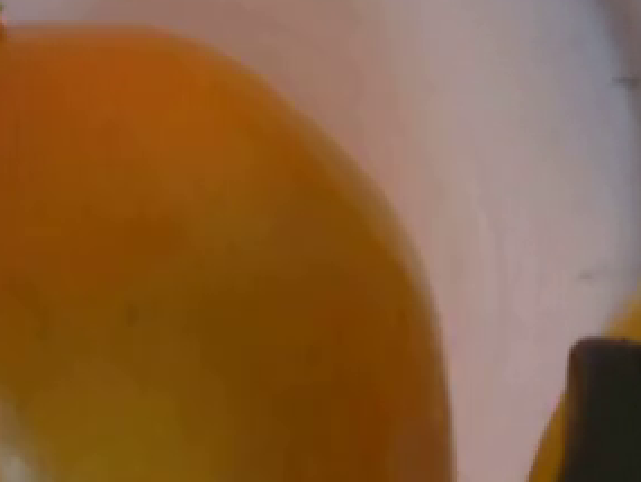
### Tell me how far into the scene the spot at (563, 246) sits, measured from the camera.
21.0 cm from the camera.

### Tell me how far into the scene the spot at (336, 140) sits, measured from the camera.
20.5 cm from the camera.

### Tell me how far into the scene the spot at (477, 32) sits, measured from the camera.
20.2 cm from the camera.

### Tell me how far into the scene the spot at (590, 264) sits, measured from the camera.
21.0 cm from the camera.

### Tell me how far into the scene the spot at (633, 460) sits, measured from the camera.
8.9 cm from the camera.

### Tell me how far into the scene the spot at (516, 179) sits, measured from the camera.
20.7 cm from the camera.

